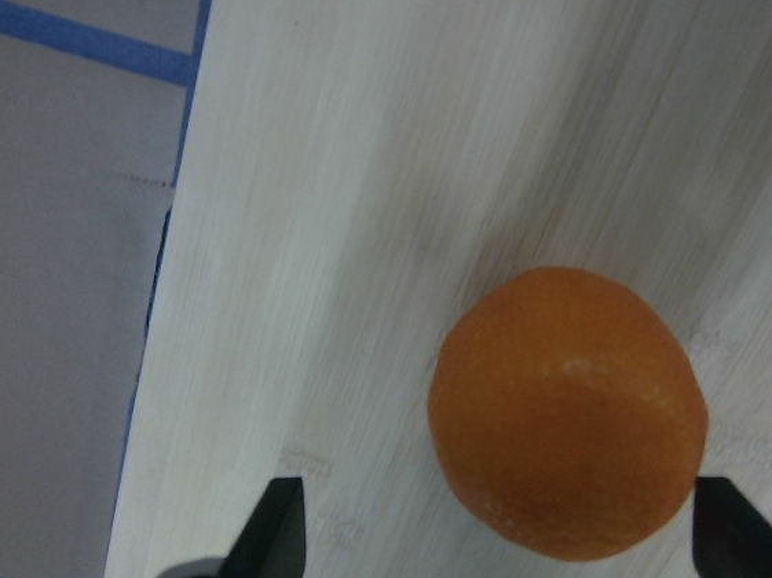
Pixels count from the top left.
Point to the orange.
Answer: column 563, row 413
